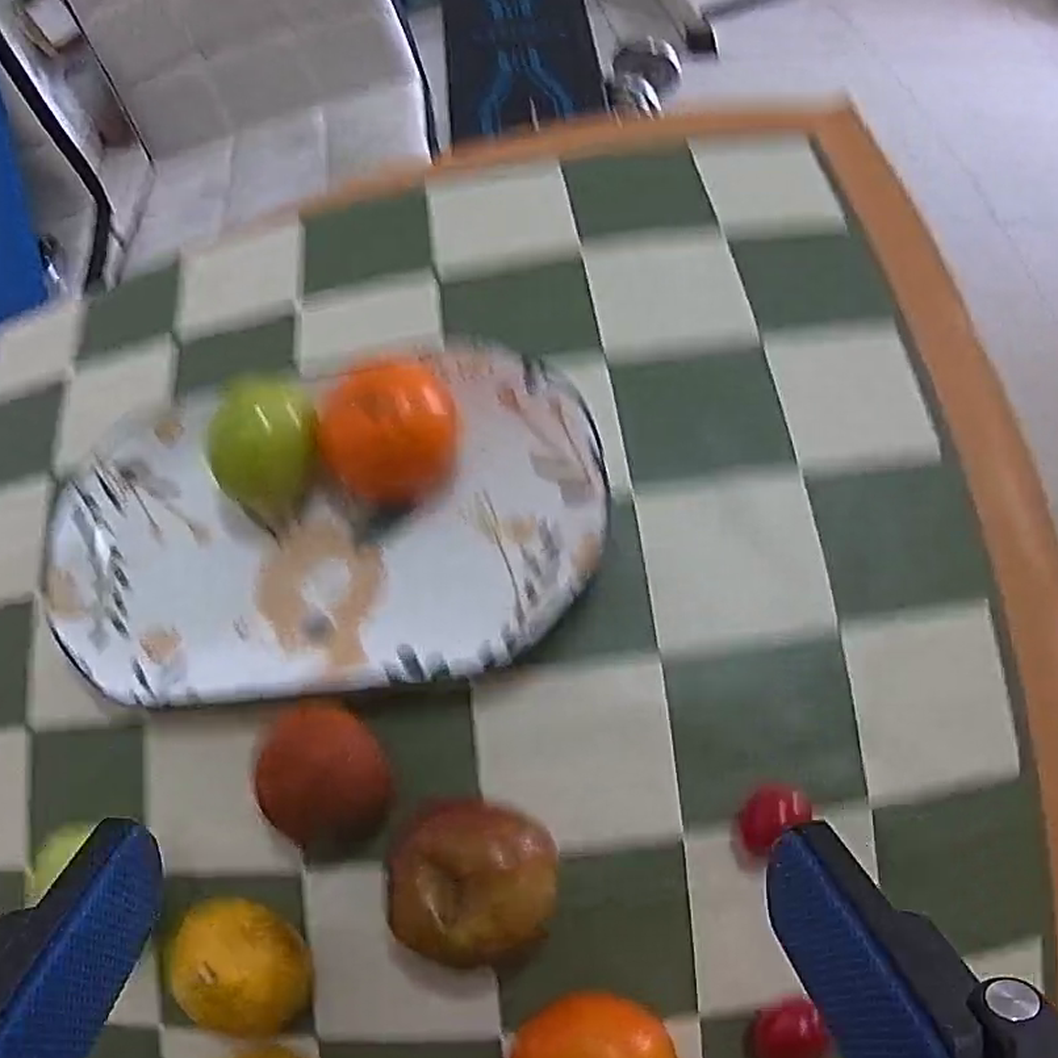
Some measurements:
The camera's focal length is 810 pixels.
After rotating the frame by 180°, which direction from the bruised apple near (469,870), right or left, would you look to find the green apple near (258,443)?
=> right
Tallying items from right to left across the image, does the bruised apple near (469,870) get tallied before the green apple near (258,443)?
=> yes
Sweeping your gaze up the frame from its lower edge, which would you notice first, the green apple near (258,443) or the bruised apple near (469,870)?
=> the bruised apple
